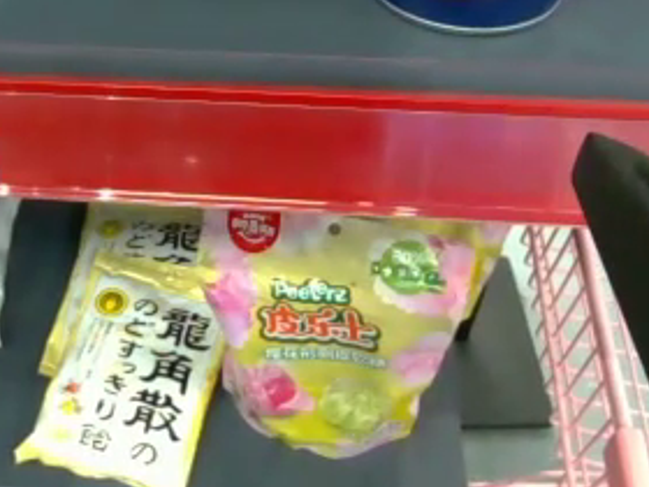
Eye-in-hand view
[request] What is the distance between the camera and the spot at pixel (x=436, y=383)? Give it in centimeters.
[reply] Roughly 65.8 cm from the viewpoint.
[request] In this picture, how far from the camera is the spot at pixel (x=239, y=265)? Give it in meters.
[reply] I'd estimate 0.498 m.
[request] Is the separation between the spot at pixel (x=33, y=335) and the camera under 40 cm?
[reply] No.
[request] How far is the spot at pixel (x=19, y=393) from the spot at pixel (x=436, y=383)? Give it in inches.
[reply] Roughly 13.4 in.
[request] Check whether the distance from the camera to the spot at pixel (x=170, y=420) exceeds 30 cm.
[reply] Yes.
